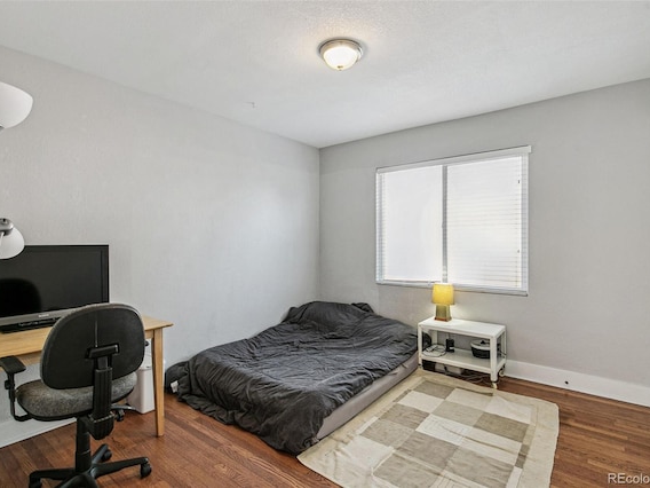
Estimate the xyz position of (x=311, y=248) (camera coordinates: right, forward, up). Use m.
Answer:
(-0.18, 4.71, -0.05)

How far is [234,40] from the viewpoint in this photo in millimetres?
2201

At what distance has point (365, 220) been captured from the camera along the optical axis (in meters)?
4.41

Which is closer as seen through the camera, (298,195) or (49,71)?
(49,71)

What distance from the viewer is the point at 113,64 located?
8.13 feet

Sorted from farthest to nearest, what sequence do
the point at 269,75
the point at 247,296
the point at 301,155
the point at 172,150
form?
the point at 301,155 > the point at 247,296 > the point at 172,150 > the point at 269,75

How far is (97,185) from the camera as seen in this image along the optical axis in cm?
265

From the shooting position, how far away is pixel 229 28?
2.07 metres

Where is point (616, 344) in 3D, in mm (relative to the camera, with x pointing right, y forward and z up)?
(2350, 2934, -809)

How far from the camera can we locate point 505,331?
342cm

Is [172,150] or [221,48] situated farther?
[172,150]

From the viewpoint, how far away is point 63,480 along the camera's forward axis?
177cm

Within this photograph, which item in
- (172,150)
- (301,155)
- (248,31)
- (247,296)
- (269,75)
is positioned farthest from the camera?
(301,155)

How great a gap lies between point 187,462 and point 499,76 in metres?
3.40

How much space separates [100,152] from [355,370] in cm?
261

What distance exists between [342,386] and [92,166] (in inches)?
97.6

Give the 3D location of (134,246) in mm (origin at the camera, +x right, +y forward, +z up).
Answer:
(-1559, 2866, -23)

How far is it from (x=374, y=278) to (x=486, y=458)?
93.3 inches

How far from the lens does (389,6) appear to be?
1.89 m

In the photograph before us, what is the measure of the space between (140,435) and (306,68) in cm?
279

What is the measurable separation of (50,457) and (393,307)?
3227 mm

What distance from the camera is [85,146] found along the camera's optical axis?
2.58 metres

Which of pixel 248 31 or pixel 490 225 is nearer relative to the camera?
pixel 248 31
